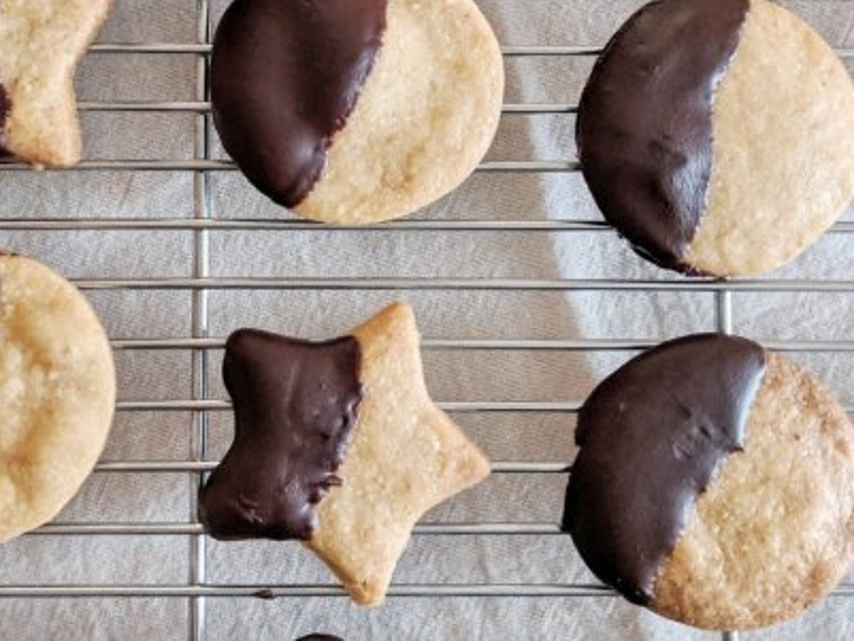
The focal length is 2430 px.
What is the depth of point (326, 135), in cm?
45.1
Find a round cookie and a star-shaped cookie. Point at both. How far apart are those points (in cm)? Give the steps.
Round cookie: at (716, 484), depth ≈ 44.9 cm
Star-shaped cookie: at (337, 448), depth ≈ 44.5 cm
Difference across the image ≈ 7.0 cm
Depth difference = 44.9 - 44.5 = 0.4 cm
Straight-line distance = sqrt(difference across the image^2 + depth difference^2) = sqrt(7.0^2 + 0.4^2) = 7.0 cm
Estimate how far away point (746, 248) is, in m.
0.453
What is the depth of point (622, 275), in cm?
48.0
